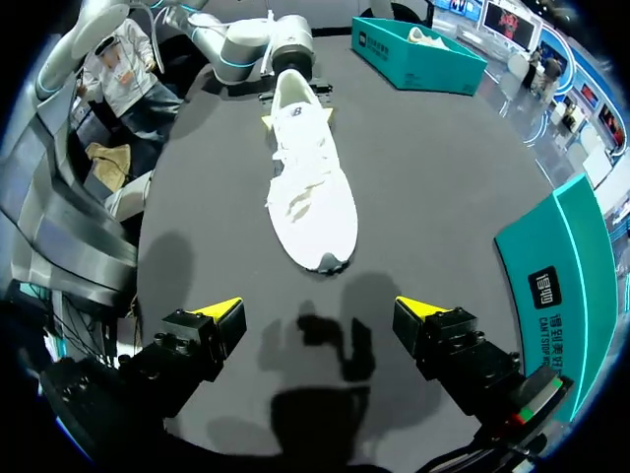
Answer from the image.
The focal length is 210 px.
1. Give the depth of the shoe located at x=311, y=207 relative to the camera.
0.220 meters
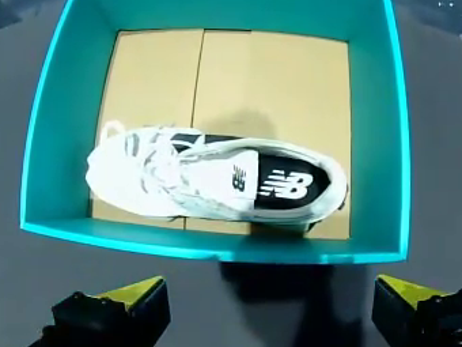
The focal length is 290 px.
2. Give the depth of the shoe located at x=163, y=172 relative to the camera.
0.271 meters
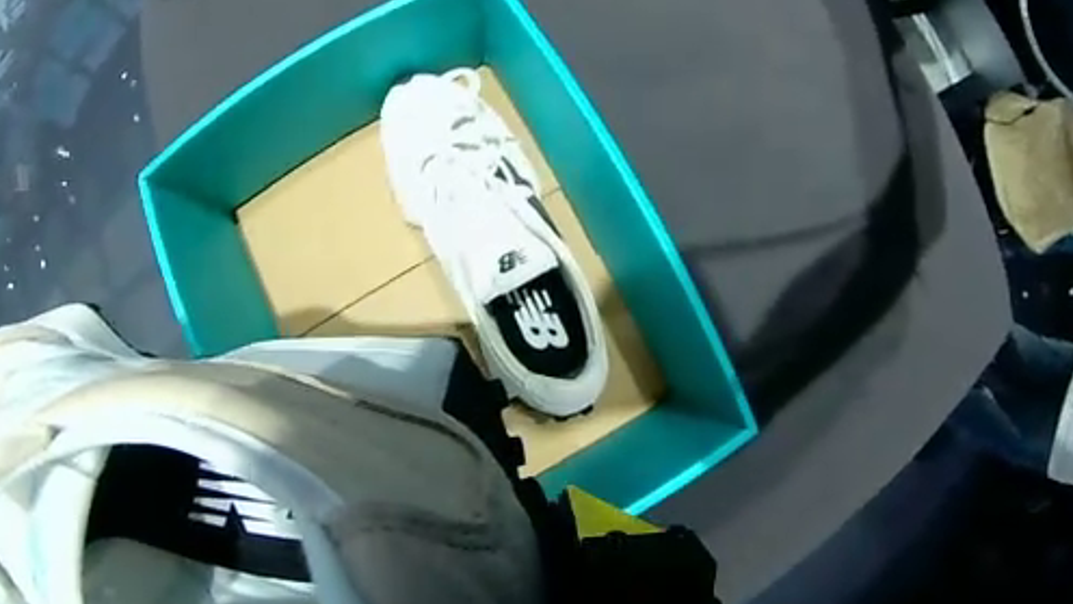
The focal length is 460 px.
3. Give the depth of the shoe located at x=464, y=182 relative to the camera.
0.297 meters
